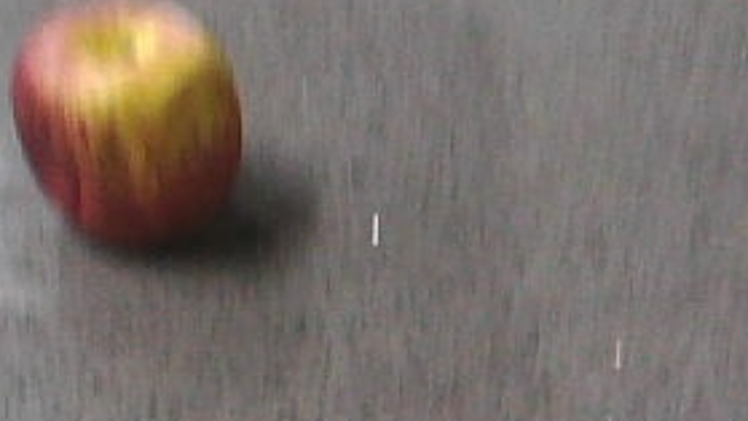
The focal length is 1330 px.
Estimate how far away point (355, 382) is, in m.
0.395
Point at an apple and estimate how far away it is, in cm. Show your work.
Position in the image: (127, 111)
Edge pixels: (24, 148), (237, 94)
Apparent size = √((237 − 24)² + (148 − 94)²) = 220 px
Real size ≈ 6.9 cm
Depth = focal length × real size ÷ apparent size = 1330 × 6.9 ÷ 220 = 41.7 cm
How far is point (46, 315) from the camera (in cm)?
41.4
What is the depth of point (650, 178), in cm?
50.1
